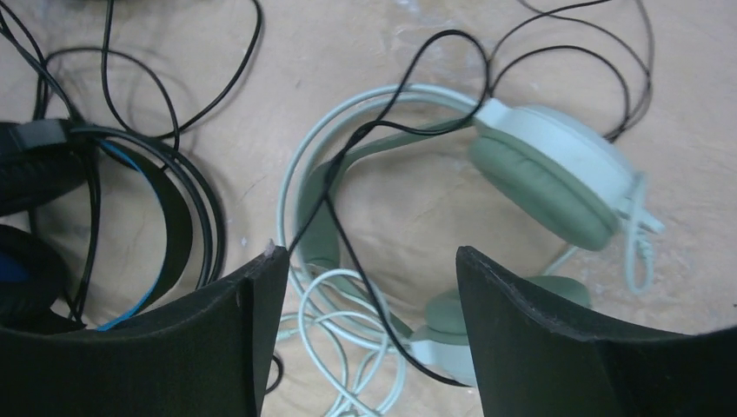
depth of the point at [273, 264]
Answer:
13 cm
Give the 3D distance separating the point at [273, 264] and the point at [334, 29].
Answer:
24 cm
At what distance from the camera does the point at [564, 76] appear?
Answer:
28 cm
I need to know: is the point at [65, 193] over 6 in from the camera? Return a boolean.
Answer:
true
